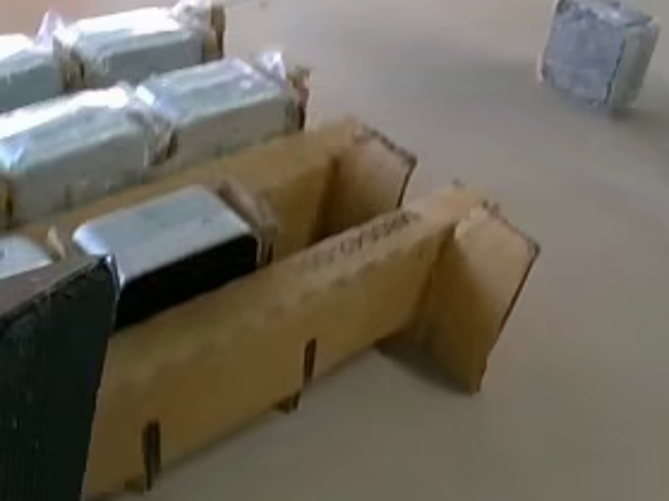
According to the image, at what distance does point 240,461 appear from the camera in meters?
0.214

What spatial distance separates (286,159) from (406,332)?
5.7cm

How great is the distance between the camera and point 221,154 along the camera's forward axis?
25.4cm

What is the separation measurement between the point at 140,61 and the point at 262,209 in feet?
0.244

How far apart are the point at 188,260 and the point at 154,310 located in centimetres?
1.3

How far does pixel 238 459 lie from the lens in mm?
215

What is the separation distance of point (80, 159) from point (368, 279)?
0.245ft

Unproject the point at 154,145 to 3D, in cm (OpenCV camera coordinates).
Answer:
(-4.5, -2.7, 23.9)

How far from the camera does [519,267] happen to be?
0.761ft

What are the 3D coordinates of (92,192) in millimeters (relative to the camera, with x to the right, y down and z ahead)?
(-58, -14, 231)

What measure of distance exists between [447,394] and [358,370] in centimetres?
2.3

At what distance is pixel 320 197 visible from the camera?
263 millimetres

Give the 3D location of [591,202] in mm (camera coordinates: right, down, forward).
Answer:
(89, -17, 322)

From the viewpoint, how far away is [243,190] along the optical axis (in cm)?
22.7

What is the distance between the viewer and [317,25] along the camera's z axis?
15.74 inches

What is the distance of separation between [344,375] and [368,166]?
58mm

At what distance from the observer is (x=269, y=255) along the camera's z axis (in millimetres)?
223

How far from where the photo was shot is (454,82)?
1.233 feet
